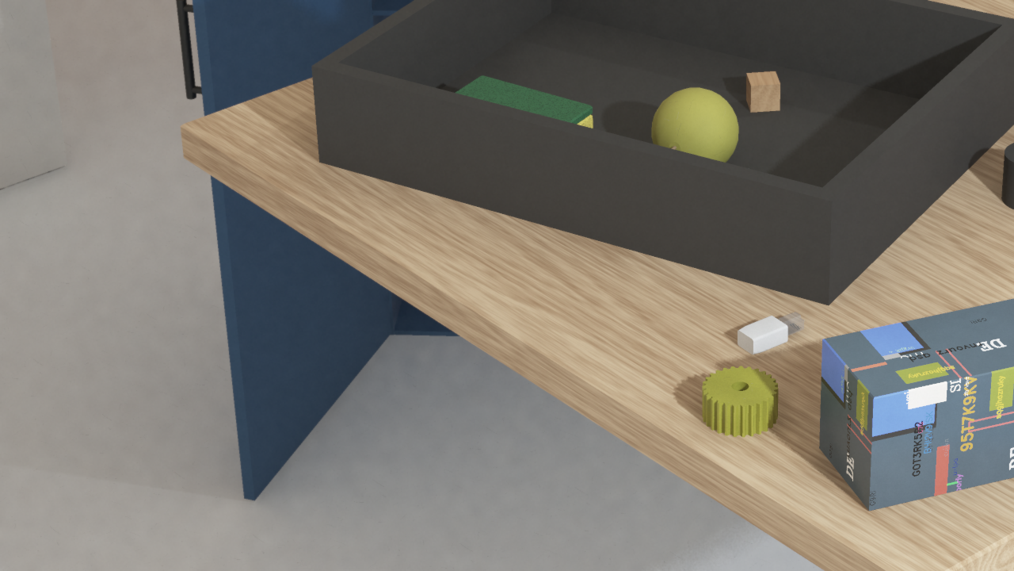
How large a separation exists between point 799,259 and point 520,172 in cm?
20.9

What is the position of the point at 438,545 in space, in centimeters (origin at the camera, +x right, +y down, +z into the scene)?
(-7.7, 29.3, 299.8)

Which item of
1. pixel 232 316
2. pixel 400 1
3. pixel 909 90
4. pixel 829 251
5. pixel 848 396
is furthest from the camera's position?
pixel 400 1

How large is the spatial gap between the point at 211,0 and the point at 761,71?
965 mm

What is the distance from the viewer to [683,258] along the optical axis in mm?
1725

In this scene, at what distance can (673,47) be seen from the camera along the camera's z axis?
2.00m

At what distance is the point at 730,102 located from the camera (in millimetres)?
1921

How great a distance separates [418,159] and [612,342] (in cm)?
24.3

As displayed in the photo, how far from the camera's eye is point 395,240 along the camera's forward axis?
1.77m

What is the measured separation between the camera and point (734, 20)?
1.97 metres

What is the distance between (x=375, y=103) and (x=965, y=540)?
0.56 m

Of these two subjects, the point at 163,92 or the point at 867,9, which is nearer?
the point at 867,9

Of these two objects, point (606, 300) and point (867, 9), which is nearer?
point (606, 300)

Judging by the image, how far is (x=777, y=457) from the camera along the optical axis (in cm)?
153.2

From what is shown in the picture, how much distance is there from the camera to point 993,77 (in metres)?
1.82

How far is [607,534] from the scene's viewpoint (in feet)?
9.86

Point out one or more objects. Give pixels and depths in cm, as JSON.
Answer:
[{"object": "cube", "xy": [763, 91], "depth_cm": 189.9}, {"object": "plug", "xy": [768, 332], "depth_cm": 162.8}]

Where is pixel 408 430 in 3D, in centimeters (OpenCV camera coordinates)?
(-11.9, 17.4, 320.3)
